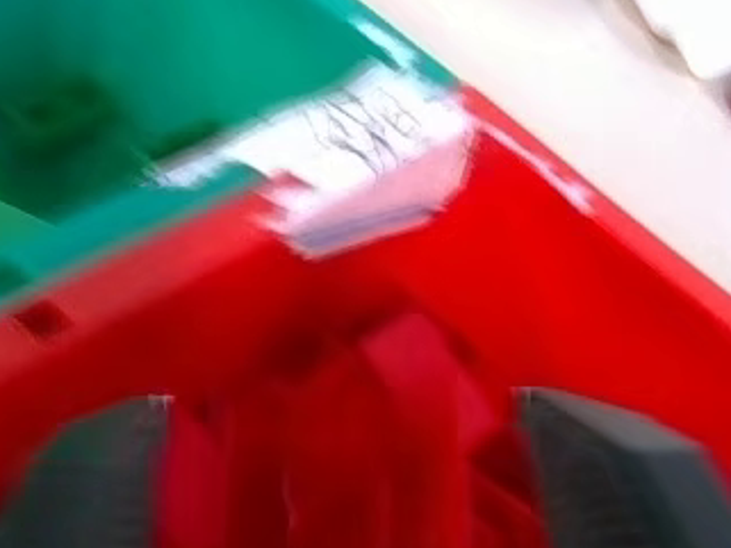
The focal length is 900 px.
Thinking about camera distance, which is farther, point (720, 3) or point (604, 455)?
point (720, 3)

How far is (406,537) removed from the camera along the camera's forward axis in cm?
16.1

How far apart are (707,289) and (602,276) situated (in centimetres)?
2.1

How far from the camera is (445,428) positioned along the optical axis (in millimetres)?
179

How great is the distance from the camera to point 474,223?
20.7 centimetres

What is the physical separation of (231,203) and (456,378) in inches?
2.43

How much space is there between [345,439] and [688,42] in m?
0.30

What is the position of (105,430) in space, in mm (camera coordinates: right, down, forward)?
(-25, 15, 83)

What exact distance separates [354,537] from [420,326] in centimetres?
5.2

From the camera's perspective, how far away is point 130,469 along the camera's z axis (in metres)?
0.08

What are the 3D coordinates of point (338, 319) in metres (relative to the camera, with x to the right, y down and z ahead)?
(-0.006, 0.010, 0.196)

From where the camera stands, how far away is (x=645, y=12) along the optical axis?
0.41 metres

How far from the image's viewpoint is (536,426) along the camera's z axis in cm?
9.5

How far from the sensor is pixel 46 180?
234mm

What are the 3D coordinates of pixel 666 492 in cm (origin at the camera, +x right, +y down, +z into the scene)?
(2.4, 1.7, 7.1)

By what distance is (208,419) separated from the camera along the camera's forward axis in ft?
0.55

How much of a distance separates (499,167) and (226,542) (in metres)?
0.10

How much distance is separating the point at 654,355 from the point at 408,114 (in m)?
0.07

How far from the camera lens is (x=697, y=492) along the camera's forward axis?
0.07 m
